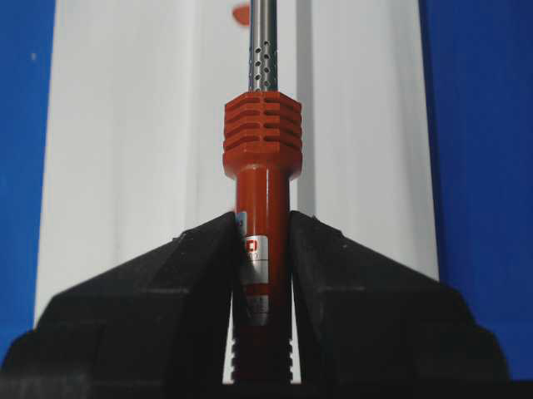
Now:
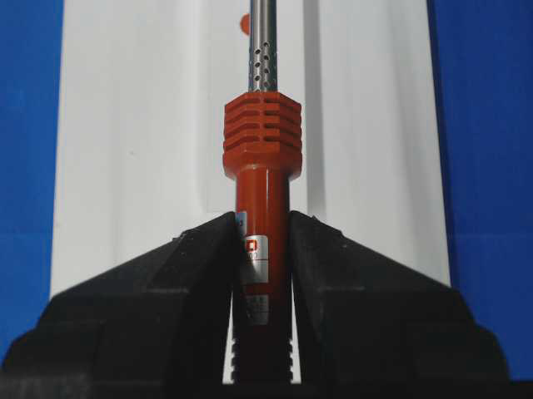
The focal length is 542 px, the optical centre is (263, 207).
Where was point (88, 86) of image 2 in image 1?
[74, 169]
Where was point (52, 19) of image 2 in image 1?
[38, 96]
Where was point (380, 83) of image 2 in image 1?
[377, 166]
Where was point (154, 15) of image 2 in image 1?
[143, 92]
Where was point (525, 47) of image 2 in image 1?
[528, 128]
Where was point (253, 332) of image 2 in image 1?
moved
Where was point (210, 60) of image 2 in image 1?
[200, 143]
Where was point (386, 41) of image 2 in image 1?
[384, 122]
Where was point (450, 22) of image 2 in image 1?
[451, 100]
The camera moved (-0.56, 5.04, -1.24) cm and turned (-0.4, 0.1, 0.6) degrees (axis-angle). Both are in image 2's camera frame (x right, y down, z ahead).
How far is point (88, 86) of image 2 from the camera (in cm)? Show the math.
Same point in image 1: (74, 169)
Lens distortion: small
Corrected for the turn = (74, 169) rotated by (0.4, -0.1, -0.6) degrees = (72, 167)
Parallax in y = 167 − 86 = 81 px
Pixels from centre = 167 − 207 = -40 px
Depth = (focal length × move down − pixels from centre × move ahead) / parallax = (542 × 5.04 − (-40) × (-1.24)) / 81 = (2731.68 − 49.6) / 81 = 2682.08 / 81 = 33.1 cm
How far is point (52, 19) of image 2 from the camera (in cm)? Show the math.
Same point in image 1: (38, 96)
Lens distortion: small
Corrected for the turn = (38, 96) rotated by (0.4, -0.1, -0.6) degrees = (35, 94)
Parallax in y = 94 − 19 = 75 px
Pixels from centre = 94 − 207 = -113 px
Depth = (focal length × move down − pixels from centre × move ahead) / parallax = (542 × 5.04 − (-113) × (-1.24)) / 75 = (2731.68 − 140.12) / 75 = 2591.56 / 75 = 34.6 cm
